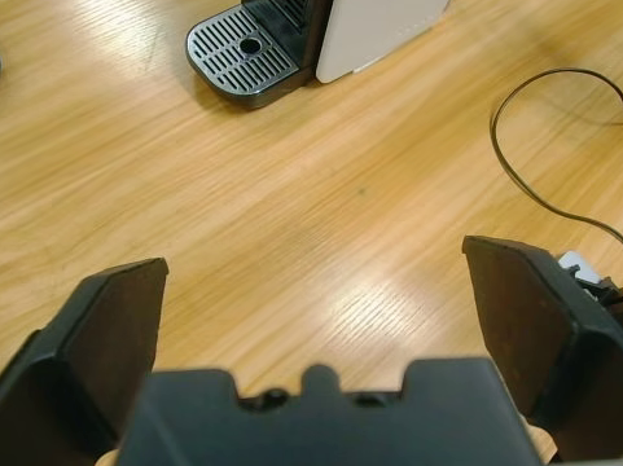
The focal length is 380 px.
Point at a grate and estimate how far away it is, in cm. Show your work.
Position in the image: (232, 49)
Edge pixels: (205, 21), (266, 87)
Size in pixels = √((266 − 205)² + (87 − 21)²) = 90 px
True size ≈ 8.1 cm
Distance = focal length × true size / size in pixels = 380 × 8.1 / 90 = 34.2 cm
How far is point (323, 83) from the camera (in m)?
0.374
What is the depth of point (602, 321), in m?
0.074
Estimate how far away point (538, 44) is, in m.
0.452
